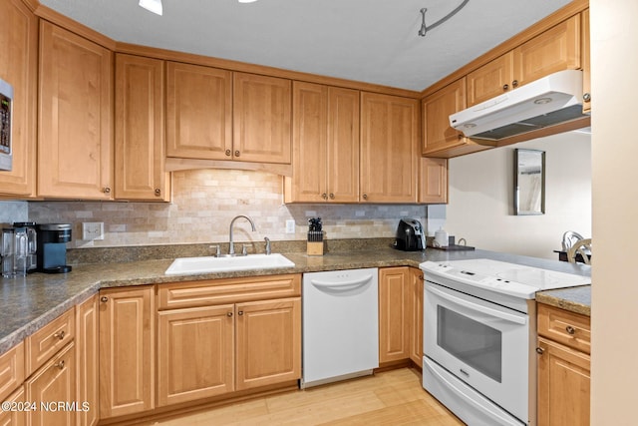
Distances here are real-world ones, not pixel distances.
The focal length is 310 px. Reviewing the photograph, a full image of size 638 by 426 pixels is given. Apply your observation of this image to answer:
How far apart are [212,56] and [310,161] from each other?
962 mm

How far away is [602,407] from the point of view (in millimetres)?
765

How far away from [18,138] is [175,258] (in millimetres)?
1118

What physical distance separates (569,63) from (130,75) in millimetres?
2484

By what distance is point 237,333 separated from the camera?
73.6 inches

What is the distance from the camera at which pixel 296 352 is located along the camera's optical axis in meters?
2.01

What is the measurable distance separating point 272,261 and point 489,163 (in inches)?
102

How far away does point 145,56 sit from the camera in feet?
6.34

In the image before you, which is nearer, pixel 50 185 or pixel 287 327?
pixel 50 185

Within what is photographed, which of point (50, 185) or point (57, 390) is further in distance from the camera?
point (50, 185)

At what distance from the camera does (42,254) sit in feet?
5.70

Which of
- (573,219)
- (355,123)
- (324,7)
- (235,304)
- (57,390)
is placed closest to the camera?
(57,390)

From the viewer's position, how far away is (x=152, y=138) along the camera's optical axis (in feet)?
6.43

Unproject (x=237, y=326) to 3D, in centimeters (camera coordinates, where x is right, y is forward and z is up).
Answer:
(-50, 187, -70)

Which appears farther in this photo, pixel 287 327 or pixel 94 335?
pixel 287 327

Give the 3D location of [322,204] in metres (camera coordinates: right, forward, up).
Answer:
(0.03, 2.64, 0.08)

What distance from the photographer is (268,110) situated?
2215 millimetres

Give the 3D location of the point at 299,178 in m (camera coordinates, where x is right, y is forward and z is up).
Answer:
(-0.15, 2.31, 0.26)

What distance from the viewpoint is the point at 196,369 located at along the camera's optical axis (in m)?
1.80

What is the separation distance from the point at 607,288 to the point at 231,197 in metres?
2.18

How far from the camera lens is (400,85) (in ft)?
8.20

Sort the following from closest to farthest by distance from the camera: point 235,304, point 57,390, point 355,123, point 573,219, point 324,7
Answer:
point 57,390 → point 324,7 → point 235,304 → point 355,123 → point 573,219

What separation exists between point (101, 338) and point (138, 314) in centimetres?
20
